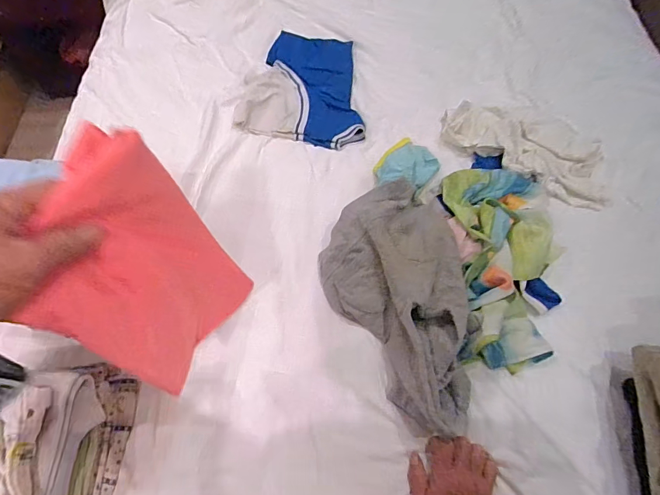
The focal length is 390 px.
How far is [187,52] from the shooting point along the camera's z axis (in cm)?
97.3

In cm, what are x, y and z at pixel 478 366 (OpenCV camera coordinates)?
(21.7, 17.5, 57.5)

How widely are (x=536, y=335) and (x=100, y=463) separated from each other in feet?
2.113

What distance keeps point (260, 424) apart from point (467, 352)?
0.311 meters

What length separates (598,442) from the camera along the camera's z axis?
521 millimetres

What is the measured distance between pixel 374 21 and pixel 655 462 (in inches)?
42.08

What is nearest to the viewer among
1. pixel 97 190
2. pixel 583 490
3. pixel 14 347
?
pixel 97 190

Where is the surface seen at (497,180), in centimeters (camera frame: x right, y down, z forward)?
(30.4, -12.1, 71.0)

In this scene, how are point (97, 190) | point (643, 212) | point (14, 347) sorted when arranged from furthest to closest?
1. point (643, 212)
2. point (14, 347)
3. point (97, 190)

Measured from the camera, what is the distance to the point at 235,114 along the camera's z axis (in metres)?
0.845

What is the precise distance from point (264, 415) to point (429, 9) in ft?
3.478

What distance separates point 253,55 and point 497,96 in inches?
22.77

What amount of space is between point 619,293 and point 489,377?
0.360m

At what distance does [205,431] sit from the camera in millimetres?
550

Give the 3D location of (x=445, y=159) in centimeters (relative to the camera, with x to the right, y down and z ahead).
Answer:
(23.4, -17.9, 79.3)

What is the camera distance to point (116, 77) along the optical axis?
96.0 centimetres

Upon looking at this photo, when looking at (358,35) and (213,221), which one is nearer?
(213,221)

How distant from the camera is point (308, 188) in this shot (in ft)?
2.548

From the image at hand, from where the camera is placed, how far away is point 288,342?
606 mm

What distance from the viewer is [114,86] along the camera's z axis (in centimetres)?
94.7

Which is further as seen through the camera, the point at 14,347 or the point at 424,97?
the point at 424,97

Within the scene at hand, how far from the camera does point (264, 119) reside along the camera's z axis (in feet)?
2.763

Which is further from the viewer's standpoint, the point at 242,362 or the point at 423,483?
the point at 242,362
